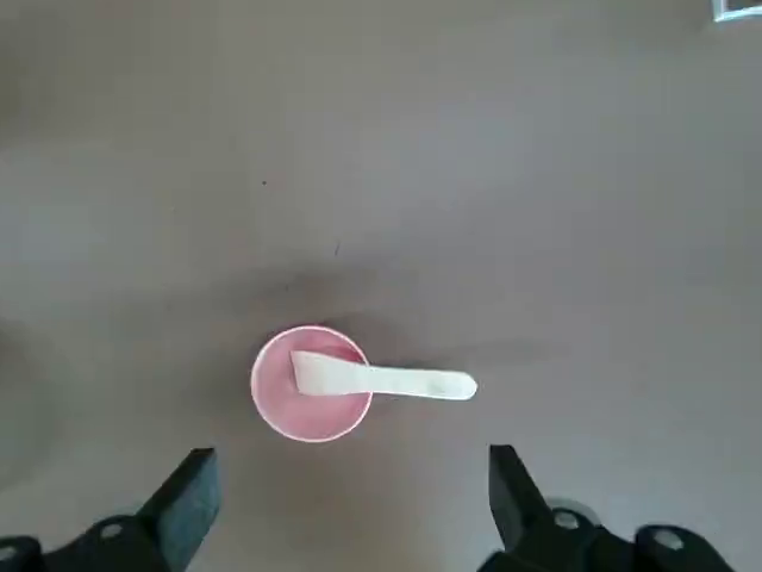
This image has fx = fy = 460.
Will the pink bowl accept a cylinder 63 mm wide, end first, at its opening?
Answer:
Yep
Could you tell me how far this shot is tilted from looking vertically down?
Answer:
Approximately 9°
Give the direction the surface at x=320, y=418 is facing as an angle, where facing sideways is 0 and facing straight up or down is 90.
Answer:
Approximately 32°
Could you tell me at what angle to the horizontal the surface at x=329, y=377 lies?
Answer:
Approximately 34°
